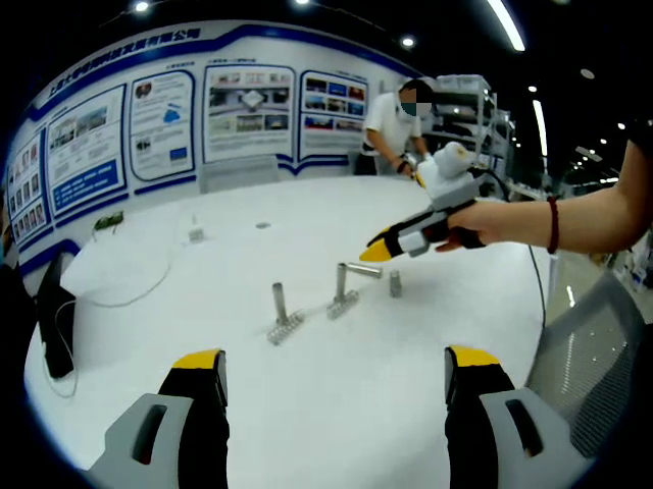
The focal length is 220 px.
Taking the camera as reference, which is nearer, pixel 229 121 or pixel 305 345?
pixel 305 345

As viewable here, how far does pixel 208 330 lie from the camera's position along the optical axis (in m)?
0.226

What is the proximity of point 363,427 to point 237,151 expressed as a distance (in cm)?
225.6

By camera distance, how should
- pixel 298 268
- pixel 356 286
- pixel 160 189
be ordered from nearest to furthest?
pixel 356 286
pixel 298 268
pixel 160 189

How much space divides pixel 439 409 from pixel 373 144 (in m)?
1.520

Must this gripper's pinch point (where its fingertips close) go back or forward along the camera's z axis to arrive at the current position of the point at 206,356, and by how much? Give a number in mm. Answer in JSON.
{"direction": "back", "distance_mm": 31}

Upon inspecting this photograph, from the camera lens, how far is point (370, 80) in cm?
220.2

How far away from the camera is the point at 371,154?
60.76 inches

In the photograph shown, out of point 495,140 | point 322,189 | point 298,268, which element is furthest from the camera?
point 495,140

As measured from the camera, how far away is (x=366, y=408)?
0.157 meters

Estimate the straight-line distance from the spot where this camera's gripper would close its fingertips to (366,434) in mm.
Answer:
104

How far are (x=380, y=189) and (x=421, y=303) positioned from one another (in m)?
0.803

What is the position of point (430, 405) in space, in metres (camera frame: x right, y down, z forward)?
(0.094, 0.149, 0.151)

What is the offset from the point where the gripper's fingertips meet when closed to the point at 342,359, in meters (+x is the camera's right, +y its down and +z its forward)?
(0.008, 0.058, 0.094)

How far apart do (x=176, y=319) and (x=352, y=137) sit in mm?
2767

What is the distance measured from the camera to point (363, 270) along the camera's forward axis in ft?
1.179

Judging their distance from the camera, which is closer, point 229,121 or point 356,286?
point 356,286

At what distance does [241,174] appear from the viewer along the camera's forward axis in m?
1.007

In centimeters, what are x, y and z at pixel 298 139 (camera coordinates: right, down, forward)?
(-36.4, -121.6, 213.1)

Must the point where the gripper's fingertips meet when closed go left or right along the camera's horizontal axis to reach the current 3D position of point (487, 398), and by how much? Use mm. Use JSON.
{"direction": "right", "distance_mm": 53}

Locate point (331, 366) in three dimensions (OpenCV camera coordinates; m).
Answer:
(-0.001, 0.120, 0.201)

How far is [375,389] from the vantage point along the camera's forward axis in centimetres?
17.5

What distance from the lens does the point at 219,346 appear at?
0.208m

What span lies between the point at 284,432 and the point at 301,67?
268.1cm

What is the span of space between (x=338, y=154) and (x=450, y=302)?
2.540 metres

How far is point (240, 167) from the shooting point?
39.18 inches
